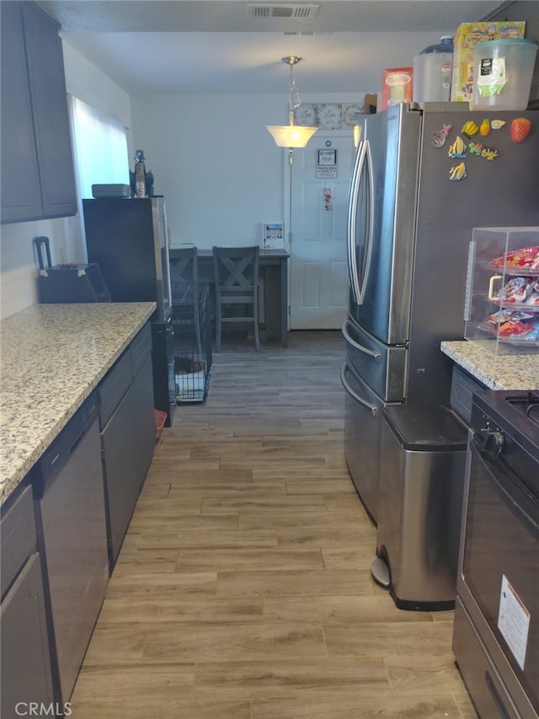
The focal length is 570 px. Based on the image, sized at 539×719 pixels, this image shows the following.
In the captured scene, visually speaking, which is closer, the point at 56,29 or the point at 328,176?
the point at 56,29

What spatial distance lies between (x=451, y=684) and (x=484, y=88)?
6.53ft

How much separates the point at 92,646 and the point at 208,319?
9.85ft

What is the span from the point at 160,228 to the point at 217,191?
2534 millimetres

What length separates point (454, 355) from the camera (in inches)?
79.5

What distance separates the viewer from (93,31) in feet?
8.86

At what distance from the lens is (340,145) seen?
575 cm

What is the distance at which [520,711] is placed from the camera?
128cm

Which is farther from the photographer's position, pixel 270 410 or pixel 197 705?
pixel 270 410

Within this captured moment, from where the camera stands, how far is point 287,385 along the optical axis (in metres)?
4.41

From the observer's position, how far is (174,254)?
5168 mm

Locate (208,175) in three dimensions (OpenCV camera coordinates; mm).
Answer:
(-624, -1877, 5848)

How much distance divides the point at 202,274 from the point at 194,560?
3722 mm

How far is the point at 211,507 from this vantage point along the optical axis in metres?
2.71

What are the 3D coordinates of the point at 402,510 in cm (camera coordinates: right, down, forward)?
(45, 52, 196)

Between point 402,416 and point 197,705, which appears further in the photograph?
point 402,416

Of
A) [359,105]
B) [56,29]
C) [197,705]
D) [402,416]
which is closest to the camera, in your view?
[197,705]

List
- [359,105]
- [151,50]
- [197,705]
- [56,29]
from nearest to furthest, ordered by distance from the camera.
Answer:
1. [197,705]
2. [56,29]
3. [151,50]
4. [359,105]

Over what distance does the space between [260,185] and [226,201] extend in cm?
38

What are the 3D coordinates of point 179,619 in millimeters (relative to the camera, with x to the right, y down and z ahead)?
(-309, 895, 1973)

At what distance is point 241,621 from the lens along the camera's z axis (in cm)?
196

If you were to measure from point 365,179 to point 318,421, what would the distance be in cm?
172

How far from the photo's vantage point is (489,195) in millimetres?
2121
